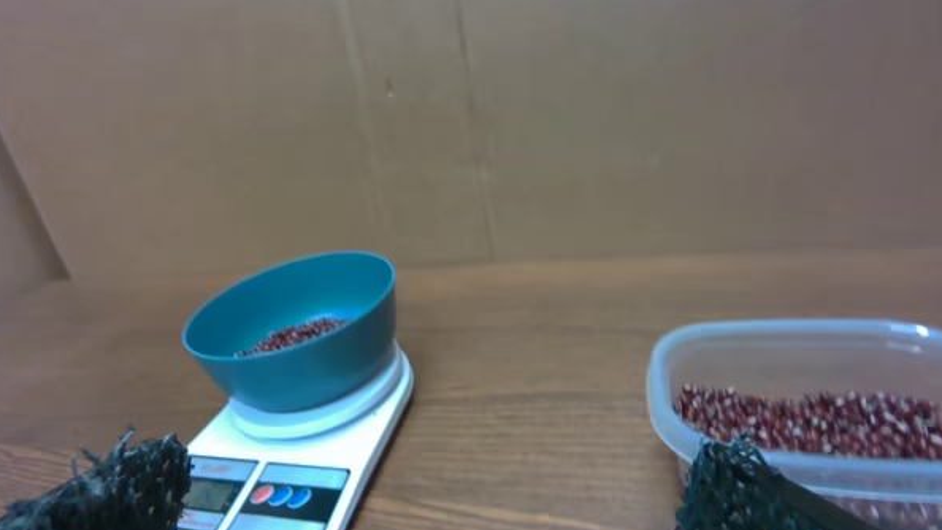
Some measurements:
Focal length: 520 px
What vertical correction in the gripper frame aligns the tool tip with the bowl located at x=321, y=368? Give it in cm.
Move the gripper 13.2cm down.

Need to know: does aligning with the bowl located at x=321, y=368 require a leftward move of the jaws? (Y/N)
Y

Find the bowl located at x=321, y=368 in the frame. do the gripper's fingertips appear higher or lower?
In the frame, the gripper's fingertips appear lower than the bowl located at x=321, y=368.

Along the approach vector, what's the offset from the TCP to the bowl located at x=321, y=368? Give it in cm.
Around 22.3cm to go.

